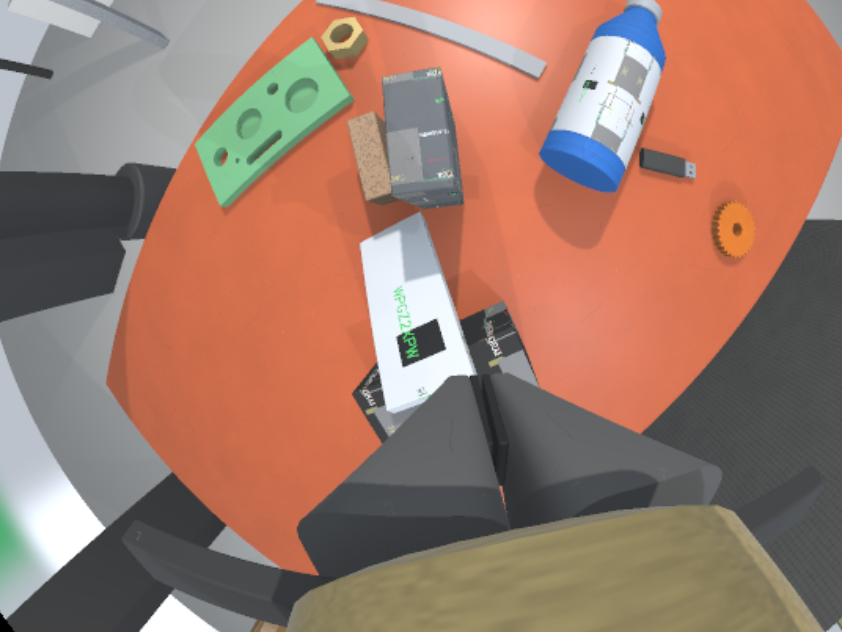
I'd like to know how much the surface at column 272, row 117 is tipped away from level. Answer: 0 deg
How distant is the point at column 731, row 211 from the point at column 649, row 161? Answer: 90 mm
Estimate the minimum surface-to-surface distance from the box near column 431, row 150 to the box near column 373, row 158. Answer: 12 mm
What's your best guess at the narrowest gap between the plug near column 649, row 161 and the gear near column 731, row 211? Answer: 35 mm
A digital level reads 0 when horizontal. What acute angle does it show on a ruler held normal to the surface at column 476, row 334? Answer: 1 deg
